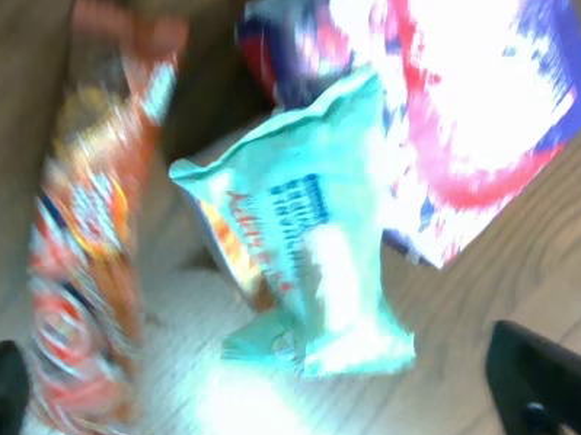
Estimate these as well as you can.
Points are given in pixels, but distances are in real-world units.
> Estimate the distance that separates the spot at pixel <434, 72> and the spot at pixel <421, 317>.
15.0 cm.
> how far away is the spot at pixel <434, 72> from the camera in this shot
18.7 cm.
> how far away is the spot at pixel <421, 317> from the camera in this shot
28.3 cm.
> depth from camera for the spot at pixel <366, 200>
18.4 cm.
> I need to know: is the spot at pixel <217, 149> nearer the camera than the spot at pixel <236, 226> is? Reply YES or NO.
NO.
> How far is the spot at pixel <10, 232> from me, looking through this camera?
18.4 cm.
